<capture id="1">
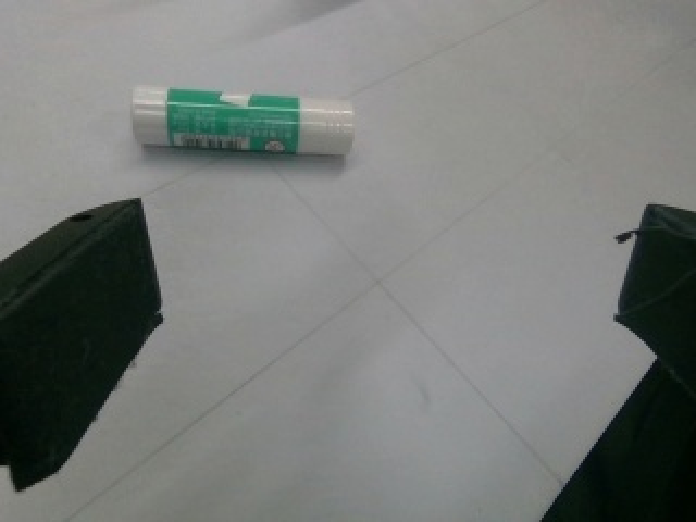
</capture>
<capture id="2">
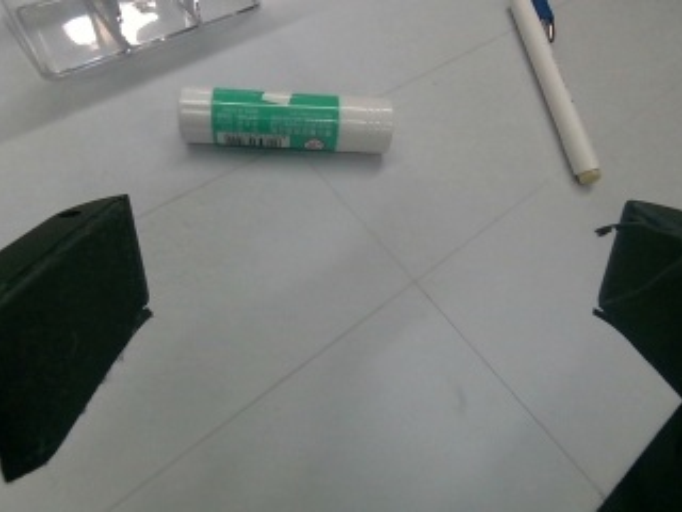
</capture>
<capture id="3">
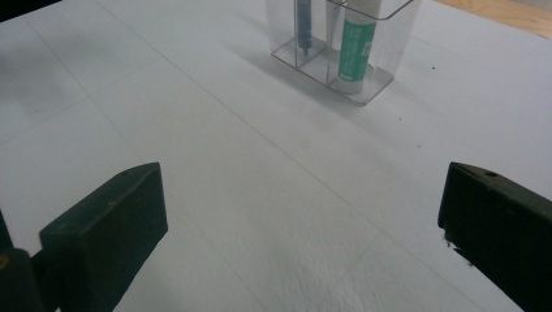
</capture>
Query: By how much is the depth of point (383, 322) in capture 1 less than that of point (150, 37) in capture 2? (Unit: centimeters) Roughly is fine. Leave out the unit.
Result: 5
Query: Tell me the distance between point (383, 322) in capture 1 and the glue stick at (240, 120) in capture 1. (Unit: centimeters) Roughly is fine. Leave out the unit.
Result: 11
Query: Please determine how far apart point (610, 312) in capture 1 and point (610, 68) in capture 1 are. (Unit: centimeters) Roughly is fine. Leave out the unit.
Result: 19
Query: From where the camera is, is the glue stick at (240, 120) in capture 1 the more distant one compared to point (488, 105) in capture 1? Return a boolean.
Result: false
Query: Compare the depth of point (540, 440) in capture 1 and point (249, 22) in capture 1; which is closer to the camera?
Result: point (540, 440) in capture 1
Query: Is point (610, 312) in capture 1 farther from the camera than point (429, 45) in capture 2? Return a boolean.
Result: false
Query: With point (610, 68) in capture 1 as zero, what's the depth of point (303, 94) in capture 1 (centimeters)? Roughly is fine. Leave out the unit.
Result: -7
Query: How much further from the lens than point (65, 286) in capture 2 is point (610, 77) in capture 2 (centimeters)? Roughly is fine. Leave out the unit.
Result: 21
